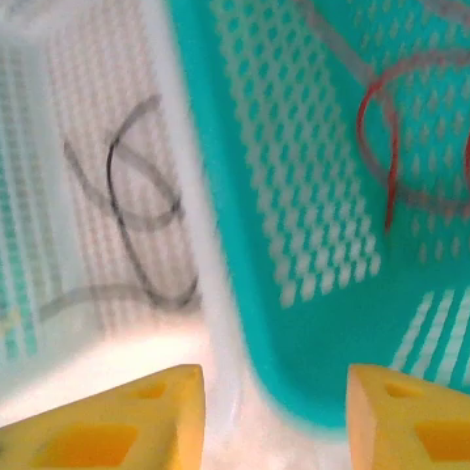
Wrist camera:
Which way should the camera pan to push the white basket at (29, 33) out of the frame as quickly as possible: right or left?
right
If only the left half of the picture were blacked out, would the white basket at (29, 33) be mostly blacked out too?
yes
